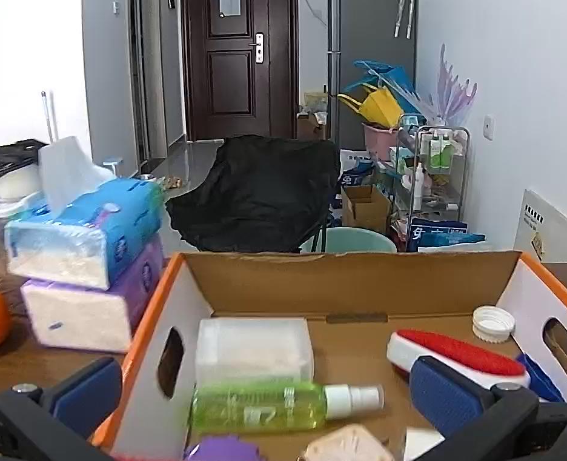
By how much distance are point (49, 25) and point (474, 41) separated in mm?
2245

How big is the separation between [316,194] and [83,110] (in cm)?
161.7

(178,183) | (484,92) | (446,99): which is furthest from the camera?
(178,183)

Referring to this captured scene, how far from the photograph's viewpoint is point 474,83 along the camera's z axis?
177.2cm

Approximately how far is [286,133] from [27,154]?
14.232ft

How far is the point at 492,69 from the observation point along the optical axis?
1.58m

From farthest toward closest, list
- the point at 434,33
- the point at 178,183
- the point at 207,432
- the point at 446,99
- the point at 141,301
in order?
the point at 178,183, the point at 434,33, the point at 446,99, the point at 141,301, the point at 207,432

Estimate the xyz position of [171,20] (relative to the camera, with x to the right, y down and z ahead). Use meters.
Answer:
(-1.045, -2.007, 3.905)

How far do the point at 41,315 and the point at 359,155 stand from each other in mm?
2634

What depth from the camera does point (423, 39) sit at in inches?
98.11

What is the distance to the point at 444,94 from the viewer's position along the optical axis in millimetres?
2085

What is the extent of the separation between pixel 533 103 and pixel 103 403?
153.5cm

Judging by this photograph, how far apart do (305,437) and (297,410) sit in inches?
0.80

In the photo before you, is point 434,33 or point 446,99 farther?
point 434,33

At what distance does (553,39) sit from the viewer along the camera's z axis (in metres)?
1.11

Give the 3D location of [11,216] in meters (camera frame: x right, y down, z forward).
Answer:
(-0.227, -0.014, 0.332)

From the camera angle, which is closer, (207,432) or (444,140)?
(207,432)

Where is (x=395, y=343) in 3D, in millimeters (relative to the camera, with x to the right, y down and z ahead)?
(85, 84, 327)

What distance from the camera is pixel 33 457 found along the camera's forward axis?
67 millimetres

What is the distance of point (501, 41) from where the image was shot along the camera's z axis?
1474mm

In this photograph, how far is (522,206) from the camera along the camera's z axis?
136.3 centimetres

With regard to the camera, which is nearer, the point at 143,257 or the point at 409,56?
the point at 143,257

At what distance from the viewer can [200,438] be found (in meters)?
0.27
